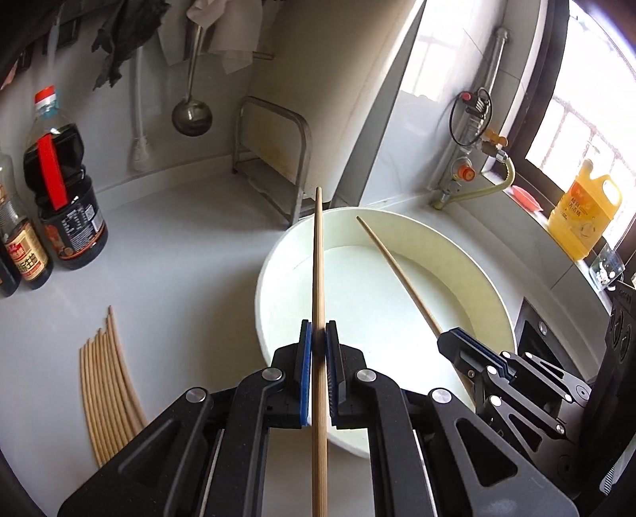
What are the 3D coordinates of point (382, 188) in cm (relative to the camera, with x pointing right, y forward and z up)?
(10.6, 37.9, 12.9)

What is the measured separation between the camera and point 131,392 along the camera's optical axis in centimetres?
16.0

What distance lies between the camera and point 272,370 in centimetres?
8.0

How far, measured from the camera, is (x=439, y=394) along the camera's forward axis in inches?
2.54

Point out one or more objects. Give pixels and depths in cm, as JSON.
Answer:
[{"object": "white basin", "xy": [278, 255], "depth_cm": 22.4}, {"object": "table", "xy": [179, 247], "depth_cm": 29.7}]

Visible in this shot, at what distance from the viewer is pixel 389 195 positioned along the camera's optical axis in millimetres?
410

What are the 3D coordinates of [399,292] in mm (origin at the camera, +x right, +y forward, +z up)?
(102, 292, -32)

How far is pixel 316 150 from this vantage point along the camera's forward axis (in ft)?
0.89

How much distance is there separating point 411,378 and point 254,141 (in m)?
0.41

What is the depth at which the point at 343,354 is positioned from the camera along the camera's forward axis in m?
0.09

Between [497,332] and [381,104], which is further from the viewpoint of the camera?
[381,104]

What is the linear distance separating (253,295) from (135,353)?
154mm

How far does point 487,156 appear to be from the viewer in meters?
0.41

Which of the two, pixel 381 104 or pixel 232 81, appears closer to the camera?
pixel 381 104

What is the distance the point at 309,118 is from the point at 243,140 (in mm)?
193

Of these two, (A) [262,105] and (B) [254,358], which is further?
(A) [262,105]

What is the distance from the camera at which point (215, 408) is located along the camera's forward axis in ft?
0.22

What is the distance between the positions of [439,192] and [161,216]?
56.7 cm
